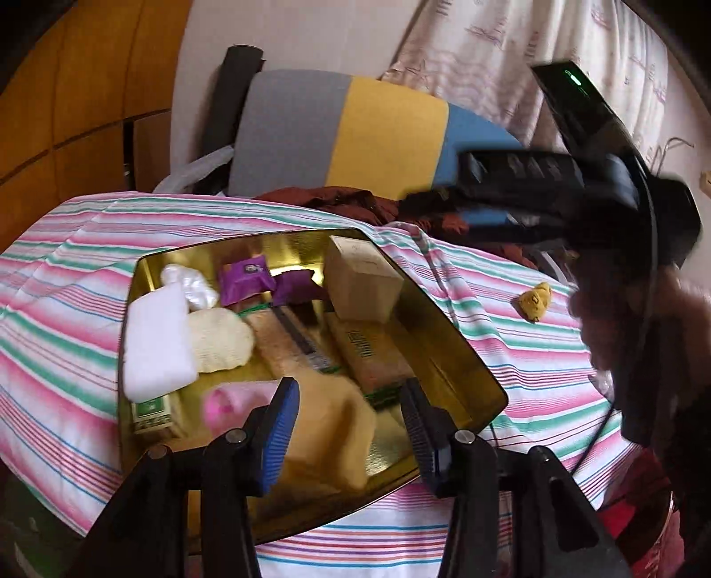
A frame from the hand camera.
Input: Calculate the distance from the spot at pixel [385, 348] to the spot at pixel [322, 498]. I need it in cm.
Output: 14.1 centimetres.
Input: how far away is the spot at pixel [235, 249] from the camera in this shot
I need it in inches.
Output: 11.3 inches.
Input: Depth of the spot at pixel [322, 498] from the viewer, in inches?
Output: 6.1 inches.
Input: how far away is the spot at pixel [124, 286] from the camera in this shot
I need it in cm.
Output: 25.3 centimetres.
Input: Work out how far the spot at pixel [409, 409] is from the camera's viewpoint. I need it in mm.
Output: 101 millimetres.
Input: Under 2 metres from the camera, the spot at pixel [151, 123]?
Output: Yes.
